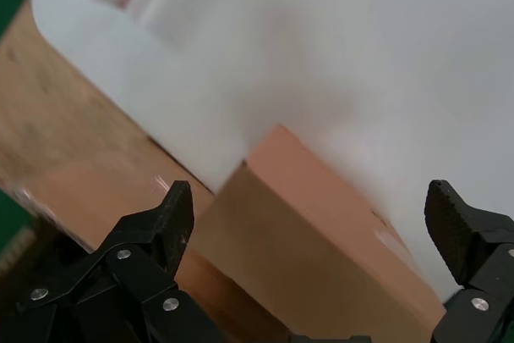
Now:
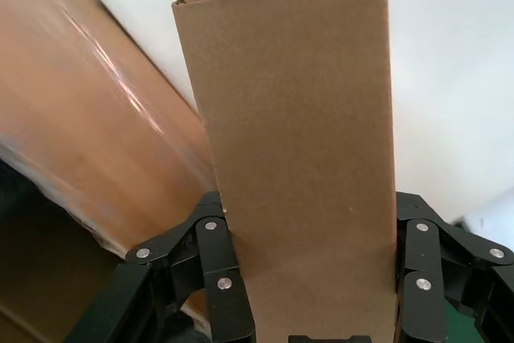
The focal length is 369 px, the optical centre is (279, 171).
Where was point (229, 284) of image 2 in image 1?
on the gripper
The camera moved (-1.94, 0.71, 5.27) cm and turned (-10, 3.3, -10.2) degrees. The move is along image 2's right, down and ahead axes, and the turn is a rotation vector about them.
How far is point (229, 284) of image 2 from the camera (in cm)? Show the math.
Same point in image 1: it moves with the camera, so can't triangulate
Depth by eye ≈ 9.9 cm
